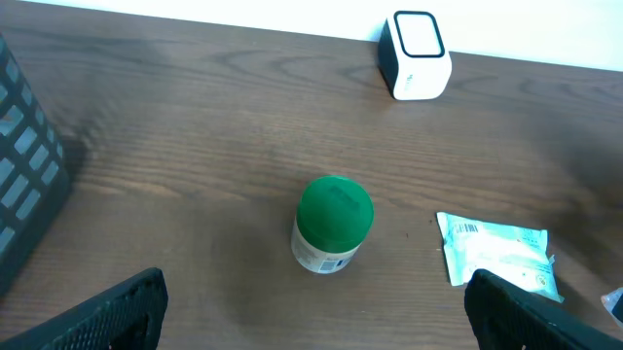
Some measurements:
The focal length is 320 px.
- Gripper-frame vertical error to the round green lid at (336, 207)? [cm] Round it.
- Down: 7 centimetres.
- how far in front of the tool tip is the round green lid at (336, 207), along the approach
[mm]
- Roughly 161 millimetres.
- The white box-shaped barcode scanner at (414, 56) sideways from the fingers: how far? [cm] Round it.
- Right: 15 centimetres.
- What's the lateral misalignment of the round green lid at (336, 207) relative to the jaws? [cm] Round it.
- Right: 2 centimetres.
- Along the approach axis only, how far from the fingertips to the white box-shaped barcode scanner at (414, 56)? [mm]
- Roughly 417 millimetres.
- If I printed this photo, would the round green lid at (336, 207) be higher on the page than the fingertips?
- Yes.
